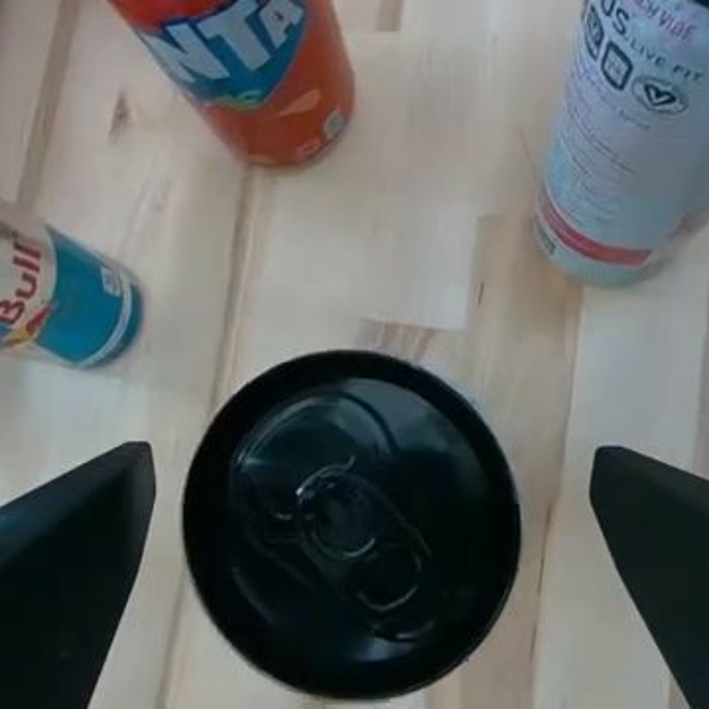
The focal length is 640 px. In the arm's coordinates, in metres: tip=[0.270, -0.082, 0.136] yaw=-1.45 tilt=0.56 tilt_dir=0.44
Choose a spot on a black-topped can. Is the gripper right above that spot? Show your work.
Black-topped can: at (353, 511)
Where the gripper would land: (375, 471)
Offset right in the picture ≈ -0.003 m
Offset up in the picture ≈ -0.007 m
Picture right, in the arm's axes = (cos(yaw), sin(yaw)) = (cos(-1.45), sin(-1.45)) = (0.121, -0.993)
Picture up, in the arm's axes = (-sin(yaw), cos(yaw)) = (0.993, 0.121)
Move = offset right × picture right + offset up × picture up = -0.003 × (0.121, -0.993) + (-0.007) × (0.993, 0.121) = (-0.007, 0.002) m
New position = tip + move = (0.270, -0.082) + (-0.007, 0.002) = (0.263, -0.080) m
Distance to move = √((-0.007)² + 0.002²) = 0.007 m
Lined up (within 0.02 m)? 0.007 < 0.02, so yes
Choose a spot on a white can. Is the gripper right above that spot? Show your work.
White can: at (702, 75)
Where the gripper would land: (375, 471)
Offset right in the picture ≈ 0.059 m
Offset up in the picture ≈ 0.068 m
Picture right, in the arm's axes = (cos(yaw), sin(yaw)) = (cos(-1.45), sin(-1.45)) = (0.121, -0.993)
Picture up, in the arm's axes = (-sin(yaw), cos(yaw)) = (0.993, 0.121)
Move = offset right × picture right + offset up × picture up = 0.059 × (0.121, -0.993) + 0.068 × (0.993, 0.121) = (0.075, -0.050) m
New position = tip + move = (0.270, -0.082) + (0.075, -0.050) = (0.345, -0.132) m
Distance to move = √(0.075² + (-0.050)²) = 0.090 m
Lined up (within 0.02 m)? 0.090 ≥ 0.02, so no
